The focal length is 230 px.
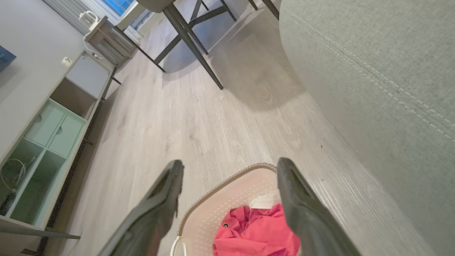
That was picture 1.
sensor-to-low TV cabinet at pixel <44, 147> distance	1523mm
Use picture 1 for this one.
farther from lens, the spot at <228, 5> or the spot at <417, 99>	the spot at <228, 5>
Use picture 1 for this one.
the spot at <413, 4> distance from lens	215mm
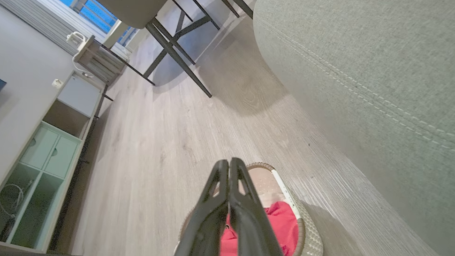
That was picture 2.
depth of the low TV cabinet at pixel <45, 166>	1553mm
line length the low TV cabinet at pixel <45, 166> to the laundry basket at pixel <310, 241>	1804mm
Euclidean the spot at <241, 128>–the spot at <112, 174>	1098mm
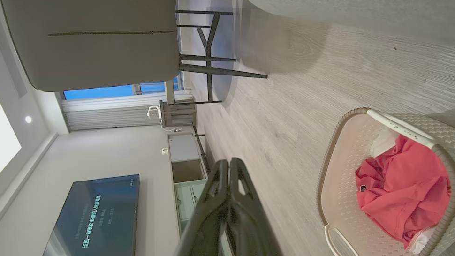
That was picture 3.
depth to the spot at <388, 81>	503mm
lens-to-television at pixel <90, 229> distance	1999mm
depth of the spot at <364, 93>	571mm
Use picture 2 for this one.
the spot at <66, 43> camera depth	2928mm
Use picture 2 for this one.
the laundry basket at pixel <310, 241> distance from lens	385mm
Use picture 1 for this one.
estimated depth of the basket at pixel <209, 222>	577mm
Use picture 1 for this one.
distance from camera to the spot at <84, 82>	2170mm
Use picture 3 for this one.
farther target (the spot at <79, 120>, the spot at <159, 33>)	the spot at <79, 120>
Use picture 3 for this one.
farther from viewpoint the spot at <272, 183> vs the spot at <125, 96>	the spot at <125, 96>
